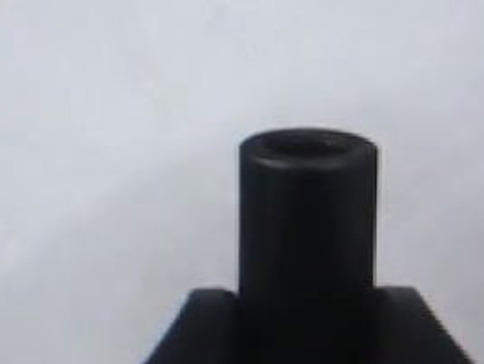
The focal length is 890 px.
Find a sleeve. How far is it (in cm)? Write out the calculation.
Position in the image: (306, 235)
Endpoints: (239, 274), (374, 277)
Size in pixels = √((374 − 239)² + (277 − 274)²) = 135 px
Real size ≈ 1.7 cm
Depth = focal length × real size / size in pixels = 890 × 1.7 / 135 = 11.2 cm
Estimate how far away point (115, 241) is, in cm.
44.8
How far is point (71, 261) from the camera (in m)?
0.450
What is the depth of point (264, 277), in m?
0.107
